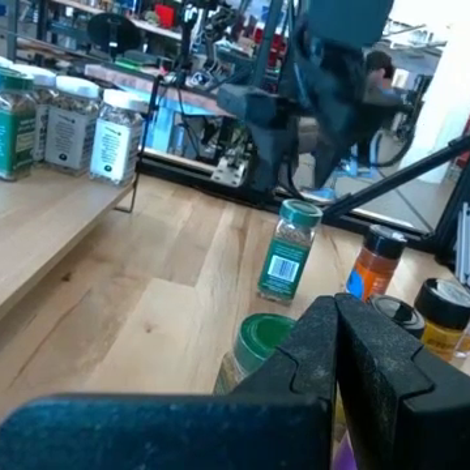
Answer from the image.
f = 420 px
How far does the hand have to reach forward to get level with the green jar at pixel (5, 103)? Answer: about 33 cm
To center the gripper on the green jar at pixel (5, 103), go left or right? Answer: left
